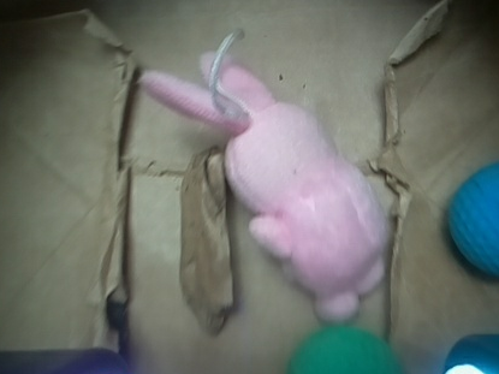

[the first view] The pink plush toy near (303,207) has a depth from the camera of 11.9 cm.
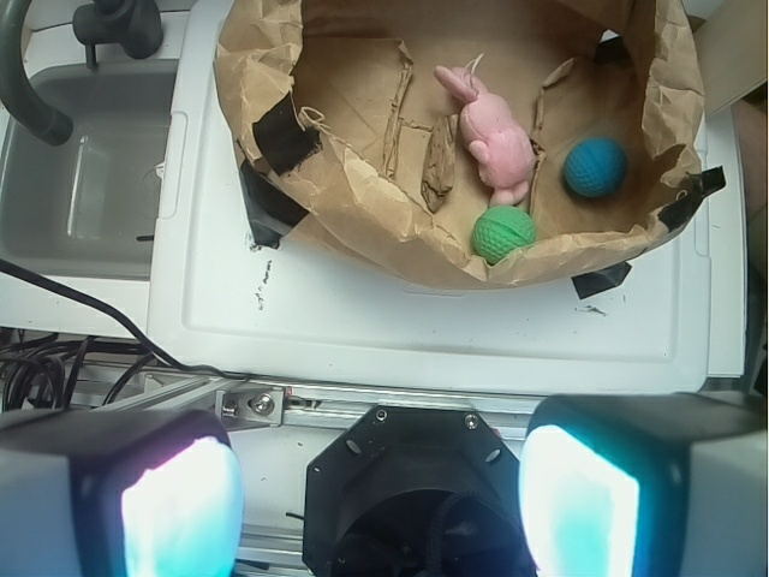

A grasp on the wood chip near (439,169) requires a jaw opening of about 2.0 cm.
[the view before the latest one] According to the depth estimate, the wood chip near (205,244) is 13.4 cm from the camera.
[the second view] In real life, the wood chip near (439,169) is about 6.5 cm long.
